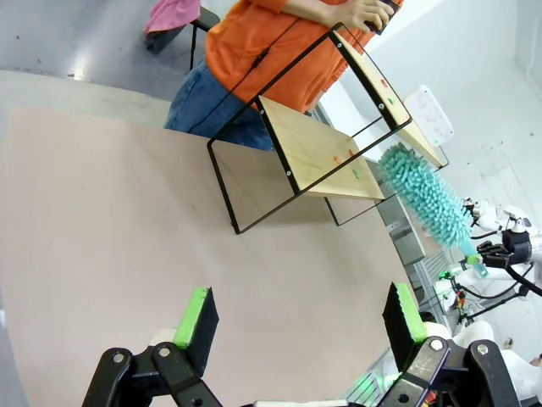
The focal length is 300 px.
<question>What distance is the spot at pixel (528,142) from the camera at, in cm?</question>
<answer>roughly 265.6 centimeters</answer>
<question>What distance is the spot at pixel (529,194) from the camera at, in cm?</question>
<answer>roughly 264.3 centimeters</answer>
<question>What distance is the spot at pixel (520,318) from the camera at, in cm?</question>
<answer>roughly 257.9 centimeters</answer>
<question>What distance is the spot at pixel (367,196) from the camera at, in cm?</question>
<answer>roughly 69.1 centimeters</answer>
